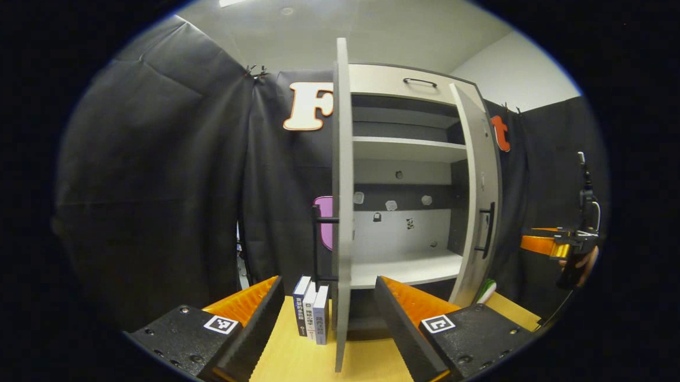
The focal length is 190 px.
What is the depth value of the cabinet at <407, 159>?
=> 27.6 in.
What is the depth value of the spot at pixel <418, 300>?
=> 3.8 in.
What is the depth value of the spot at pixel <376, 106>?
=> 21.8 in.
